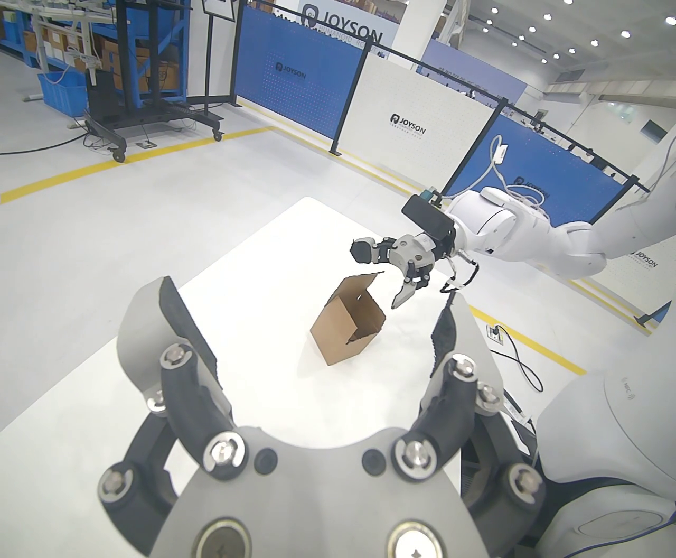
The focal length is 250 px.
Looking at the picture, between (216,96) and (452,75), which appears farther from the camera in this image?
(216,96)

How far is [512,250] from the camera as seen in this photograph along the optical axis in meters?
0.444

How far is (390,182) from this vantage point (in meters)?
3.053

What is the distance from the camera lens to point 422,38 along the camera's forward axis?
10.593 feet

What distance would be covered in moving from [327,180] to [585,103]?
456.1cm

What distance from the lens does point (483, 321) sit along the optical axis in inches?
69.81

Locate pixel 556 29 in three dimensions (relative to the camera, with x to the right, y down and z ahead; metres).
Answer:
(3.664, -3.979, 3.373)

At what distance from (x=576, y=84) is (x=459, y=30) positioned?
212.3cm

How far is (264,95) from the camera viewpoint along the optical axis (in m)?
3.027

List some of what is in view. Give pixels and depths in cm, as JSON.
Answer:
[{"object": "carton", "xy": [345, 329], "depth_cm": 42.0}]

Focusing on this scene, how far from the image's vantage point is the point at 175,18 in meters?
2.033

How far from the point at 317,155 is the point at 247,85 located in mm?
1320

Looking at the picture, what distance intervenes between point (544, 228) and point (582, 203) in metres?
3.112

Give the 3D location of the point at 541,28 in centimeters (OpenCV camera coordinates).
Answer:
(355.9, -416.2, 355.7)

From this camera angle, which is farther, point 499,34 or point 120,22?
point 499,34

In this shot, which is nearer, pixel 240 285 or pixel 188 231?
pixel 240 285

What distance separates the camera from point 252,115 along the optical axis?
3155mm

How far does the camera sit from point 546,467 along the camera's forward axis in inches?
17.45
